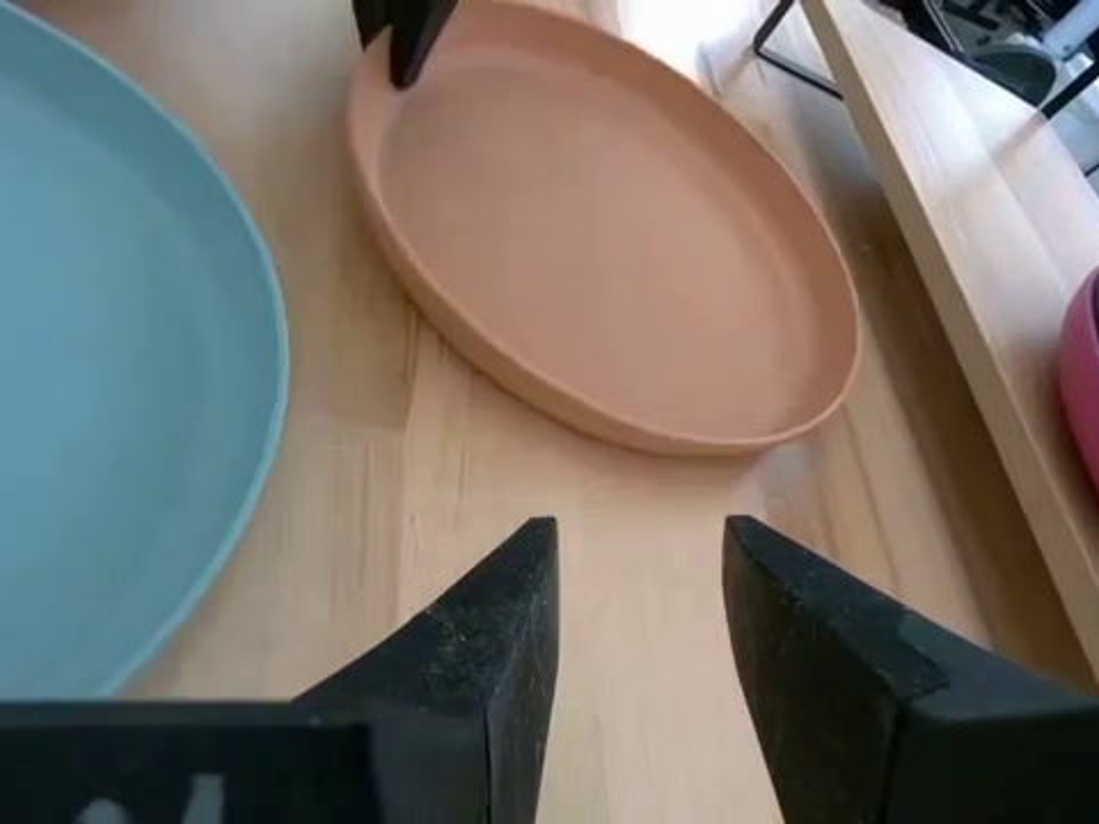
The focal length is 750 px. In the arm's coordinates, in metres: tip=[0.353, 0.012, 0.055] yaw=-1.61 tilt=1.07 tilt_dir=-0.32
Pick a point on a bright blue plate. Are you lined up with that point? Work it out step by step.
Bright blue plate: at (72, 346)
Going straight down, the gripper lands at: (481, 676)
Gap right in the image ≈ -0.096 m
Gap up in the image ≈ 0.051 m
Image right, in the arm's axes = (cos(yaw), sin(yaw)) = (cos(-1.61), sin(-1.61)) = (-0.039, -0.999)
Image up, in the arm's axes = (-sin(yaw), cos(yaw)) = (0.999, -0.039)
Move = gap right × image right + gap up × image up = -0.096 × (-0.039, -0.999) + 0.051 × (0.999, -0.039) = (0.055, 0.094) m
Goal = tip + move = (0.353, 0.012) + (0.055, 0.094) = (0.408, 0.106) m
Distance to move = √(0.055² + 0.094²) = 0.109 m
Lined up (within 0.02 m)? 0.109 ≥ 0.02, so no
